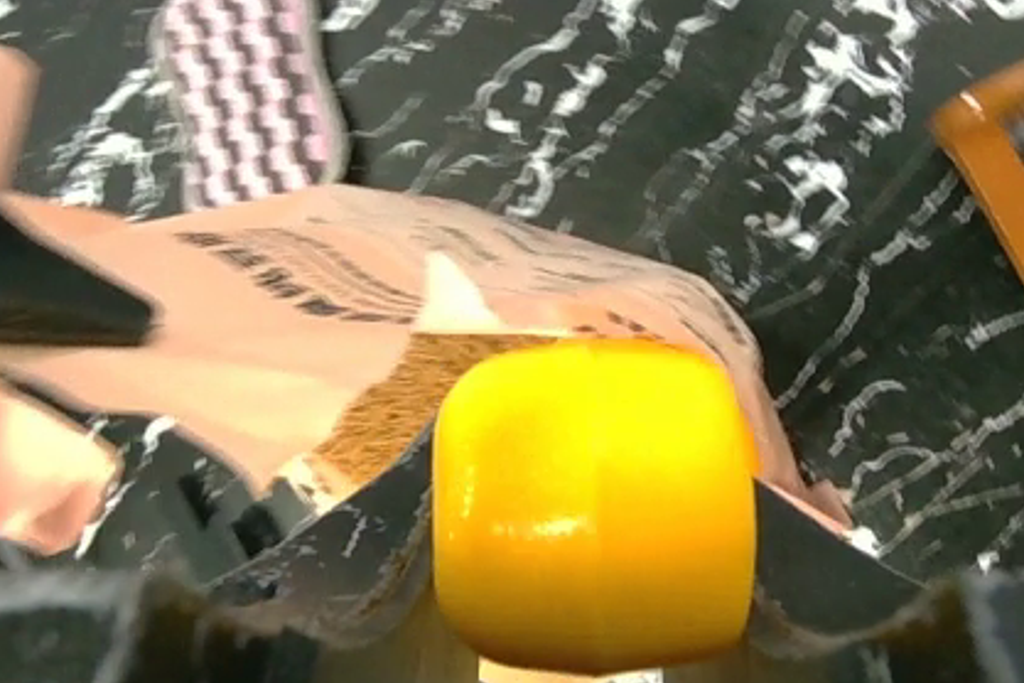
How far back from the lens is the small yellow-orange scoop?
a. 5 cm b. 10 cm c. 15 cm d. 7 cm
d. 7 cm
